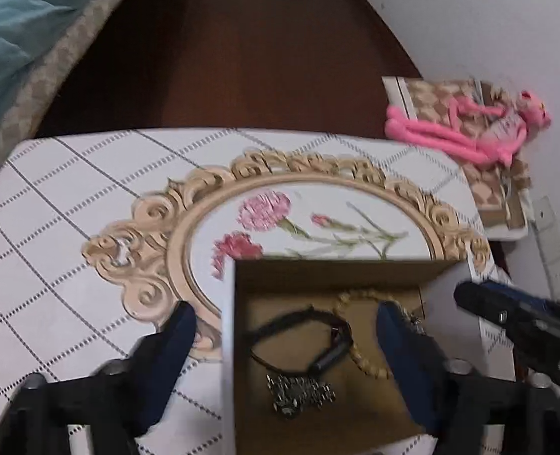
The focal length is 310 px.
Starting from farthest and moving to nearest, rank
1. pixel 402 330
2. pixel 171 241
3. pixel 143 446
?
pixel 171 241
pixel 143 446
pixel 402 330

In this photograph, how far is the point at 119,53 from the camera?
96.1cm

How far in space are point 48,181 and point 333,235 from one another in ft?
0.941

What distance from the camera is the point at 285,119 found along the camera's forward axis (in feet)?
3.049

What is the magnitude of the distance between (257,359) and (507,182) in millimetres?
811

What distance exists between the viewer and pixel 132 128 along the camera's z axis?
32.26 inches

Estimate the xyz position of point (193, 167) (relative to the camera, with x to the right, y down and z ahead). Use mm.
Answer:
(-81, -56, 277)

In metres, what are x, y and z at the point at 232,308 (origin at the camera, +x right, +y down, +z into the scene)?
(-0.026, 0.044, 0.162)

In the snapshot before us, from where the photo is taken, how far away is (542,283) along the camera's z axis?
0.598 m

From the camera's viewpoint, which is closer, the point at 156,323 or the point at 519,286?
the point at 156,323

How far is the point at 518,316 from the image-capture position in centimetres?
11.4

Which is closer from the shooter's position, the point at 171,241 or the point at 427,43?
the point at 171,241

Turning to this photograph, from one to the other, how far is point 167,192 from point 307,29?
4.350 ft

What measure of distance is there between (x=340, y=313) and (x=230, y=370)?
4.61 inches

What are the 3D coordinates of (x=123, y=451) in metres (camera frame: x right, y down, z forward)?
(-0.034, 0.048, 0.047)

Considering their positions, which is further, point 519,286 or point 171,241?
point 519,286

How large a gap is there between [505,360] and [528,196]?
0.623m

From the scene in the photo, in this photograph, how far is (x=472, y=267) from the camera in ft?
0.649

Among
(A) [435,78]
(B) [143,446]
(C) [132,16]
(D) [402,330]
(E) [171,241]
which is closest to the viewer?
(D) [402,330]

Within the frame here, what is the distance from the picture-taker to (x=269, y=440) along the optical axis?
0.566ft

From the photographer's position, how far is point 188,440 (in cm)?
17.9

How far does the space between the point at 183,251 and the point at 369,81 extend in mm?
1153

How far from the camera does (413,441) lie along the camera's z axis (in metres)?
0.200
